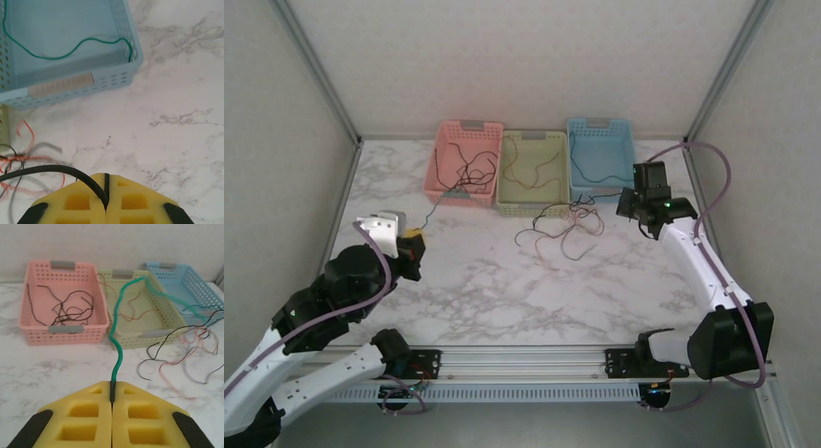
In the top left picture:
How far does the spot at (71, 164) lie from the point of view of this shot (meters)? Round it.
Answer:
0.27
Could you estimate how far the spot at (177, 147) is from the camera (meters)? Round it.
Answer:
0.27
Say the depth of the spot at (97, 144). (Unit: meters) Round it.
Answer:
0.28
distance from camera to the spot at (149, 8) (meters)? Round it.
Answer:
0.34
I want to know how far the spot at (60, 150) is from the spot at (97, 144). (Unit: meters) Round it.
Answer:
0.06
